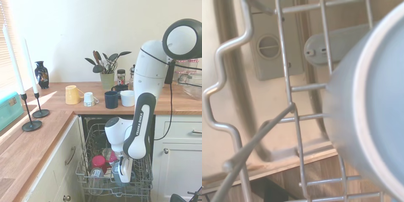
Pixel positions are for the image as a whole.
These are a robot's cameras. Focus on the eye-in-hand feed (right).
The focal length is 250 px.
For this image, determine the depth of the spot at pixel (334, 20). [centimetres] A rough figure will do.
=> Roughly 48 cm from the viewpoint.
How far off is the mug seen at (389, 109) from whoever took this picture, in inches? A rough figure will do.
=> 3 in or so.
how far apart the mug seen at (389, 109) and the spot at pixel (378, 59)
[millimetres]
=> Close to 17 mm.
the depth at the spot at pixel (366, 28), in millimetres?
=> It's about 226 mm away.
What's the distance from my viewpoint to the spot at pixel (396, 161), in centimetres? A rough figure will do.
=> The camera is 8 cm from the spot at pixel (396, 161).
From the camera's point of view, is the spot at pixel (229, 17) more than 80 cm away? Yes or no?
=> No
